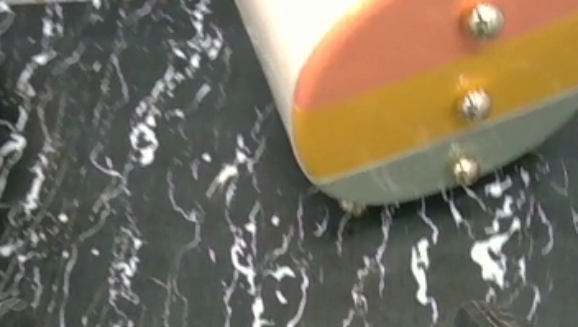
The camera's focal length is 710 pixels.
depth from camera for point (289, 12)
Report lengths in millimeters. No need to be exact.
417 millimetres

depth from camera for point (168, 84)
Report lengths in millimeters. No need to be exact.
678 millimetres

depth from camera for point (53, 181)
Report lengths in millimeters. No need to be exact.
640 millimetres

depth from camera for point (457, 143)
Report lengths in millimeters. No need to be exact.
503 millimetres

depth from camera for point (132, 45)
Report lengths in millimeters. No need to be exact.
710 millimetres

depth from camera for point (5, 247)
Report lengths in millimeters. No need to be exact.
611 millimetres

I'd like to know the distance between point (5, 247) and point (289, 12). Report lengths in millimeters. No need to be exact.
351 millimetres

